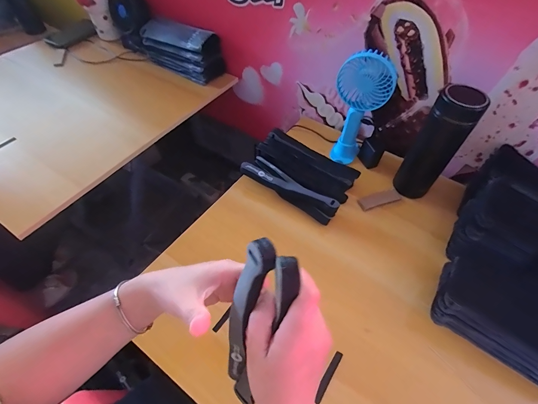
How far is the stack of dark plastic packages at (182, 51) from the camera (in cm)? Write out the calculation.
Edge pixels: (141, 28), (225, 67)
Actual size ~ 25.3 cm
Size in pixels = sqrt((225 - 141)**2 + (67 - 28)**2) = 93 px
Focal length ~ 280 px
Depth = focal length * actual size / size in pixels = 280 * 25.3 / 93 = 76.2 cm
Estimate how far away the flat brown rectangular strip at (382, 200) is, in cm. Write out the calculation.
Edge pixels: (359, 205), (398, 193)
Actual size ~ 8.4 cm
Size in pixels = sqrt((398 - 359)**2 + (205 - 193)**2) = 41 px
Depth = focal length * actual size / size in pixels = 280 * 8.4 / 41 = 57.4 cm
